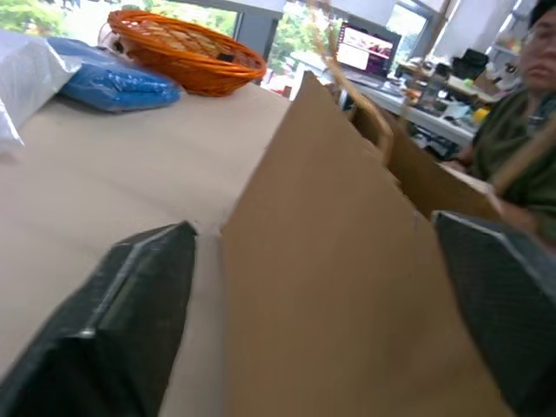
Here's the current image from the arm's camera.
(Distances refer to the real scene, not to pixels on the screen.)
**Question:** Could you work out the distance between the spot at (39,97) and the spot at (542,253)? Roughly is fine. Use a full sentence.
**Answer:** A string stretched from the spot at (39,97) to the spot at (542,253) would measure 18 inches.

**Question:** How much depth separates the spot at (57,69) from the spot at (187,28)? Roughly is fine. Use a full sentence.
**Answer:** Compared with the spot at (57,69), the spot at (187,28) is farther from the lens by 12 inches.

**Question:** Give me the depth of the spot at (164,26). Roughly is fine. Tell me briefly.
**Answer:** The depth of the spot at (164,26) is 26 inches.

